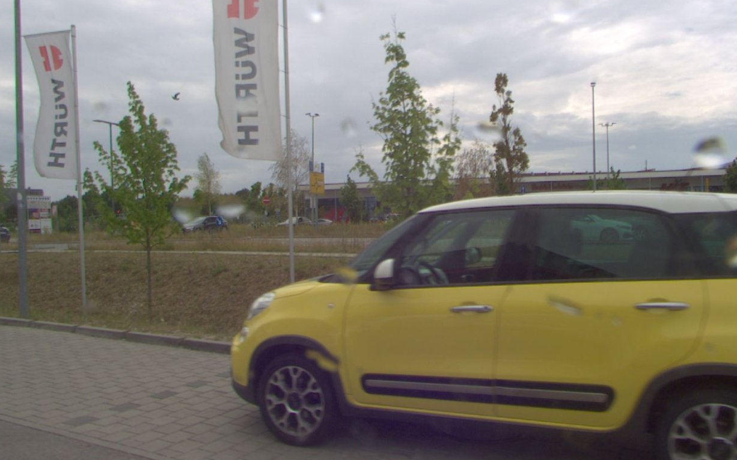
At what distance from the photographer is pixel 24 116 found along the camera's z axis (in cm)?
1030

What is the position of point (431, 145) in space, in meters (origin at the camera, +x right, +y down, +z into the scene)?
(1.11, -1.43, 10.22)

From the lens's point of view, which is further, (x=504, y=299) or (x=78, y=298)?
(x=78, y=298)

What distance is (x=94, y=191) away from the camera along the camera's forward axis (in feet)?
45.4

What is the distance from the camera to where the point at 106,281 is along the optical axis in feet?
60.3

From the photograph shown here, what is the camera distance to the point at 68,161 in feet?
54.8

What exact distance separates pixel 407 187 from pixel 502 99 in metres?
9.67

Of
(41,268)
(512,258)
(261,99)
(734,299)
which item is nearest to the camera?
(734,299)

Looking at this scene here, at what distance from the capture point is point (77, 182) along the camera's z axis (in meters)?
16.3

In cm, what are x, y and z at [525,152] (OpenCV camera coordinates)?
(515, -244, 1909)

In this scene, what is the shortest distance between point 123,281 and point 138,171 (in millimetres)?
5666

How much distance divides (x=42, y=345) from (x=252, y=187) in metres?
59.9

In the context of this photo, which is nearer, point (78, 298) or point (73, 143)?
point (73, 143)

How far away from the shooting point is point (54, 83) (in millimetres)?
16972

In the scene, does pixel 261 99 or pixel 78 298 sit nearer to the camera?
pixel 261 99

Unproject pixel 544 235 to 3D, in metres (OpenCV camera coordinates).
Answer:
(1.07, 0.03, 3.55)

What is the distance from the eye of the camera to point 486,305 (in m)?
3.52

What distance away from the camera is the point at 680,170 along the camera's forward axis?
7621 centimetres

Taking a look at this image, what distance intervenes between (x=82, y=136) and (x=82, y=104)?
0.88 meters

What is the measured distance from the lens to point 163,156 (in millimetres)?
13509

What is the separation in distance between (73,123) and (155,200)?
187 inches

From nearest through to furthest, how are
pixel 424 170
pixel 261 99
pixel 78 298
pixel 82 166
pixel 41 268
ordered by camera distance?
pixel 424 170, pixel 261 99, pixel 82 166, pixel 78 298, pixel 41 268

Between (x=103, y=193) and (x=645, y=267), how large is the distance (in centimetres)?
1320
